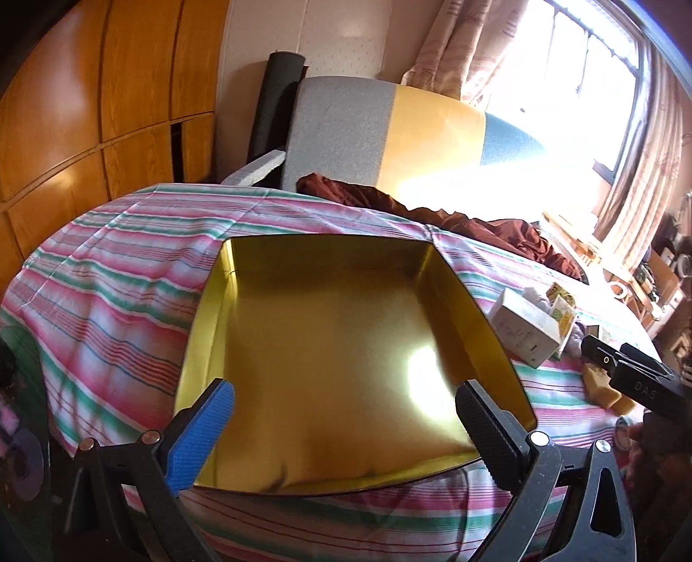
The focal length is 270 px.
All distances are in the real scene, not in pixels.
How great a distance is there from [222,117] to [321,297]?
4.395 feet

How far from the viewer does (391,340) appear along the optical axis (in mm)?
283

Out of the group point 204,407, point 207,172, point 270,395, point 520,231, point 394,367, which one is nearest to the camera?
point 204,407

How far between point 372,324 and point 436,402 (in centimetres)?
11.1

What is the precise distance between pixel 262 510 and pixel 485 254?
0.540m

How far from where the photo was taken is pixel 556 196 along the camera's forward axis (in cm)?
107.3

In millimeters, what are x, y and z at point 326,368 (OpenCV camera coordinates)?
(-17, 62, 247)

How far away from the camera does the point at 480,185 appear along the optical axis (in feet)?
2.954

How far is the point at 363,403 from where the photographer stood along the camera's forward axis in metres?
0.225

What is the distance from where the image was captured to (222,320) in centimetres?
26.7

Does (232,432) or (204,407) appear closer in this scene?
(204,407)

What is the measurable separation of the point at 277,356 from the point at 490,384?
0.216 metres

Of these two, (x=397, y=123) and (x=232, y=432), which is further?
(x=397, y=123)

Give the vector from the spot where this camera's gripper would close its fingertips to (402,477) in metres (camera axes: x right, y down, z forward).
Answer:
(0.045, 0.102, 0.041)

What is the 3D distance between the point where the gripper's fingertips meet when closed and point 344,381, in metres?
0.115

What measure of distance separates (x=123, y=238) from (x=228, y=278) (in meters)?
0.289

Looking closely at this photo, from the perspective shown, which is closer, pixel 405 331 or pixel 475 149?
pixel 405 331

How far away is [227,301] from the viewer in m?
0.289

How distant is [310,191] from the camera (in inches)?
22.05

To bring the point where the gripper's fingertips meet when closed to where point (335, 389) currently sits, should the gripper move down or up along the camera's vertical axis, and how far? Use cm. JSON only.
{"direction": "down", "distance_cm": 4.4}

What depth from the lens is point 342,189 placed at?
0.606m

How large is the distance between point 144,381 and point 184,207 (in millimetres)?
403

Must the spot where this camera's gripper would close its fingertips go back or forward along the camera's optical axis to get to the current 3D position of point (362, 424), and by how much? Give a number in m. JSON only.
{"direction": "forward", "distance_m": 0.079}

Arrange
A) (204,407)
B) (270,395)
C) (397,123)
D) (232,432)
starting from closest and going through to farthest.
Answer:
1. (204,407)
2. (232,432)
3. (270,395)
4. (397,123)

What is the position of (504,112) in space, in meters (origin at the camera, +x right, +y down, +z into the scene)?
(0.810, -0.958, 0.894)

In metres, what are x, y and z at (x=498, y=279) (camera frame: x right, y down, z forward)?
(0.277, -0.042, 0.419)

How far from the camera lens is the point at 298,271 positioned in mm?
344
